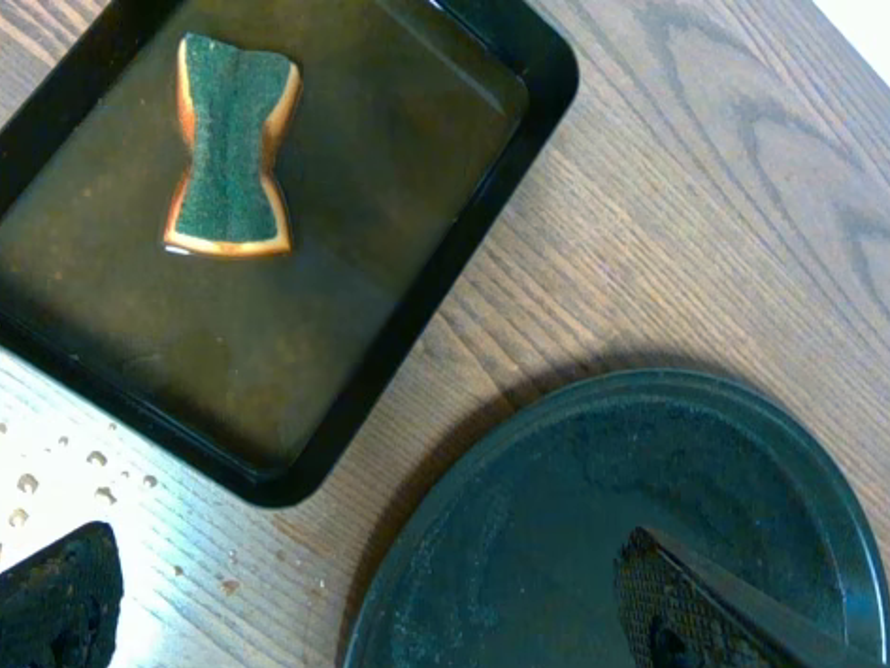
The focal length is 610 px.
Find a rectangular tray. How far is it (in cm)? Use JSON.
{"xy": [236, 355], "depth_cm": 29.4}
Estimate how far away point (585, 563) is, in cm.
34.5
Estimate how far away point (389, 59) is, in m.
0.316
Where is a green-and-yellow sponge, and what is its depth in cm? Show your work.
Position in the image: (236, 83)
Endpoints: (225, 256), (243, 51)
Span in the image = √((243 - 225)² + (256 - 51)²) = 206 px
Real span ≈ 9.1 cm
Distance from the camera = focal length · real span / span in the image = 610 · 9.1 / 206 = 26.9 cm
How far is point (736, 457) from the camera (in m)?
0.374
